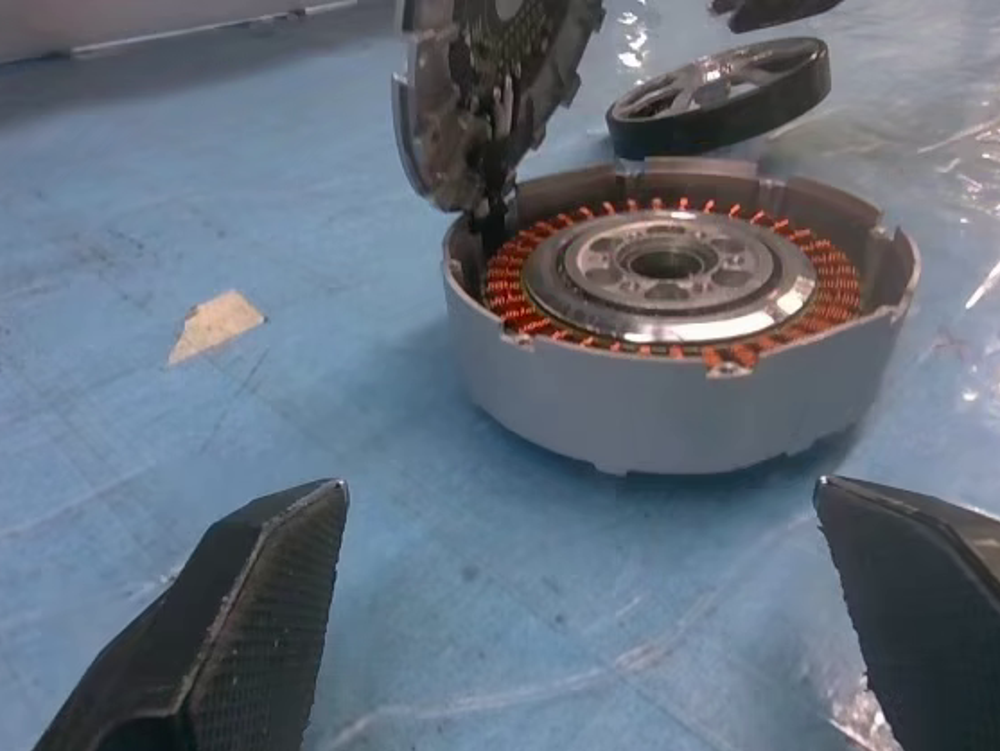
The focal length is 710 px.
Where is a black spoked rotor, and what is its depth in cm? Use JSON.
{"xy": [738, 94], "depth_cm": 25.2}
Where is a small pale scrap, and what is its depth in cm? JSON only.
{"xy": [227, 315], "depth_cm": 20.0}
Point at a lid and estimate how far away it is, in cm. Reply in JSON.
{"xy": [491, 63], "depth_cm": 14.7}
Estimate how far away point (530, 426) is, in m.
0.13
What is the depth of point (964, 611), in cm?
7.0
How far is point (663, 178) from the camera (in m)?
0.18
